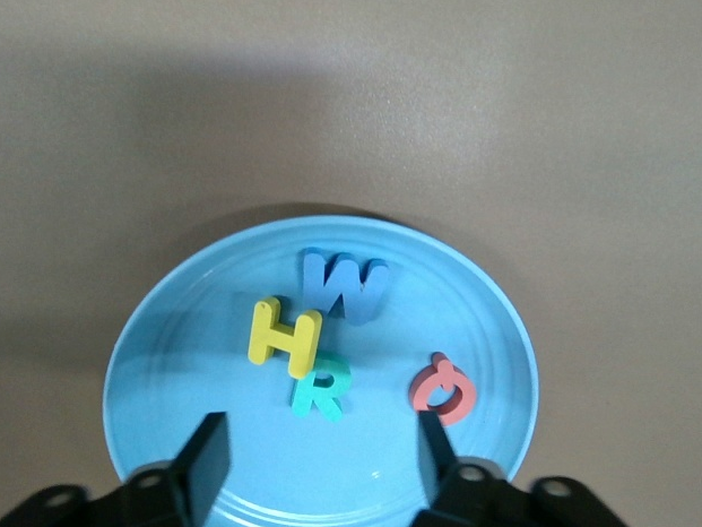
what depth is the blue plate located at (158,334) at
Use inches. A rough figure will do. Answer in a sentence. The distance from the camera to the blue plate located at (158,334) comes out to 7 in.
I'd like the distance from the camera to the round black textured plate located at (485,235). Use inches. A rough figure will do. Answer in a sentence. No round black textured plate in view, so I can't say.
